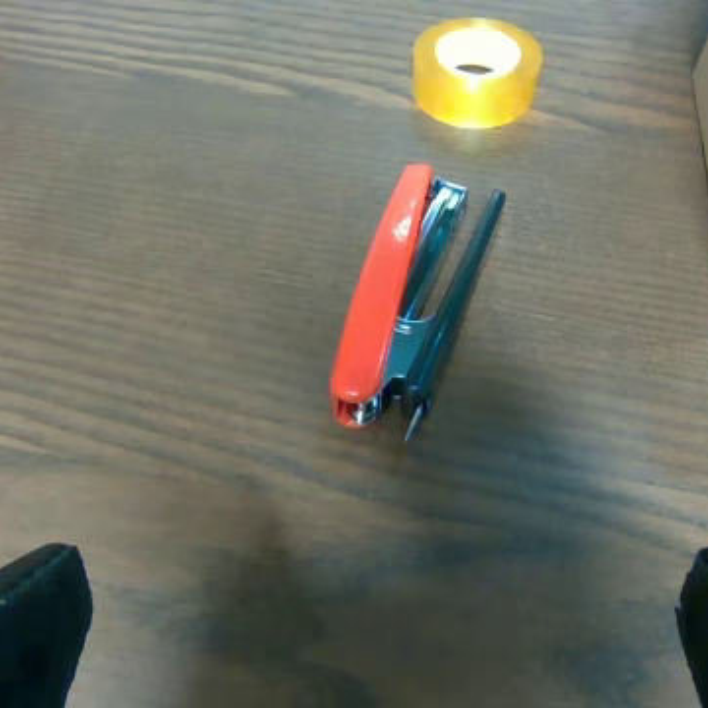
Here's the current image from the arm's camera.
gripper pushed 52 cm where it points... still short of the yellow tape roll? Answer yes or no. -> No
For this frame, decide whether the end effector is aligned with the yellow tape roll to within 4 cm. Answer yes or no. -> No
